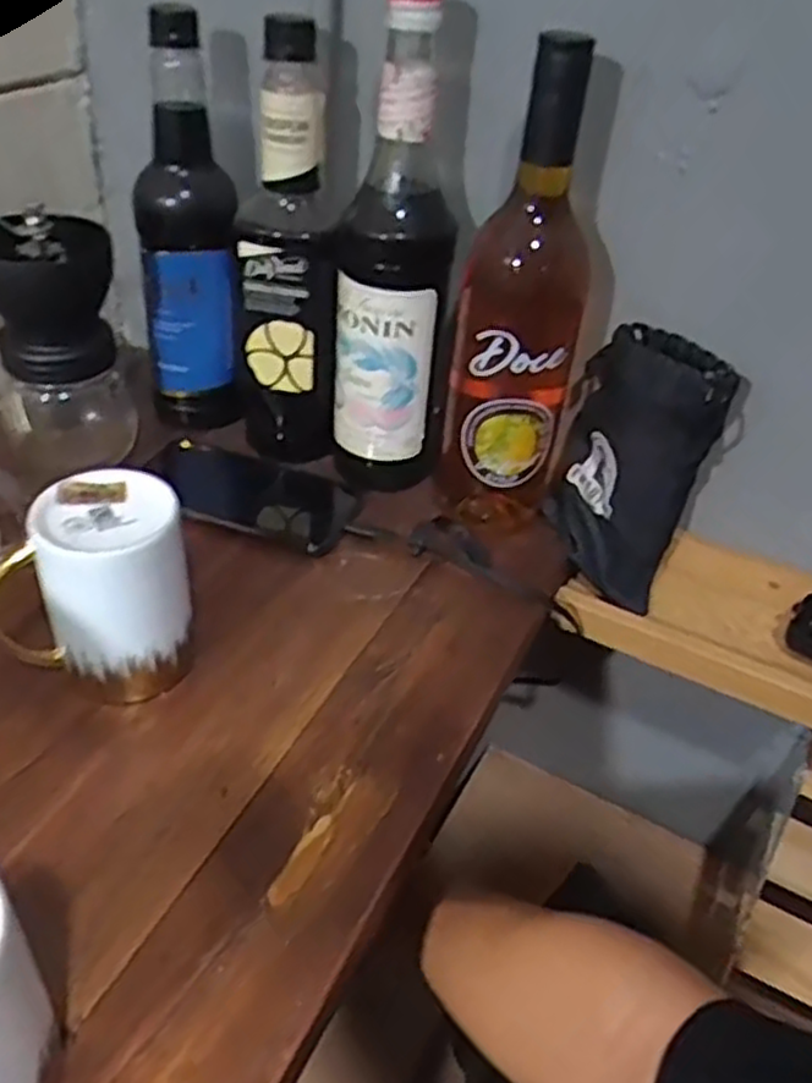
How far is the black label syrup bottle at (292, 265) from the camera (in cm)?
57.0
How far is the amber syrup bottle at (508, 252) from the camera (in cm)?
52.8
